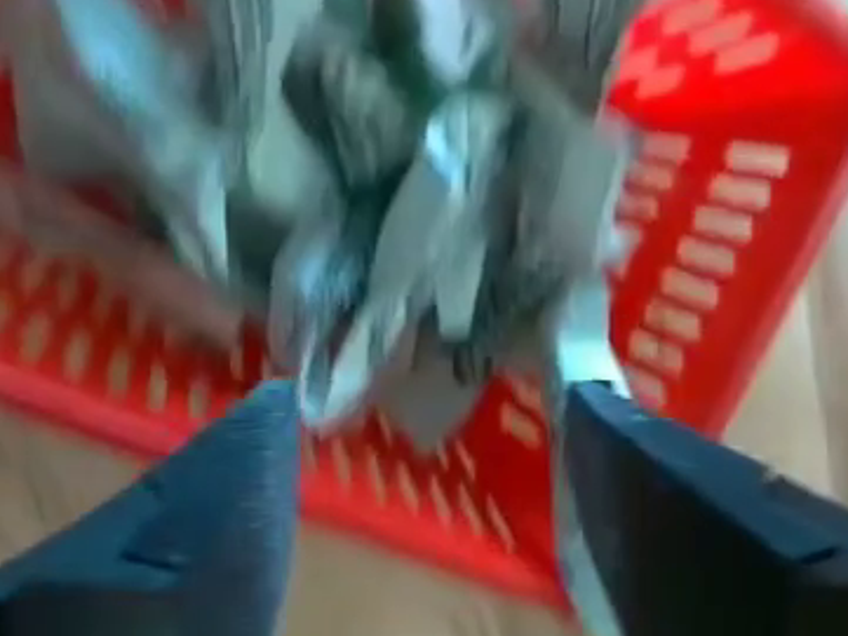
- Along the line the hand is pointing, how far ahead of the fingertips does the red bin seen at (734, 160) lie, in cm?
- Roughly 5.5 cm ahead of the tips.
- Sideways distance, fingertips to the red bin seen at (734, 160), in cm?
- I'd say 6.2 cm to the right.
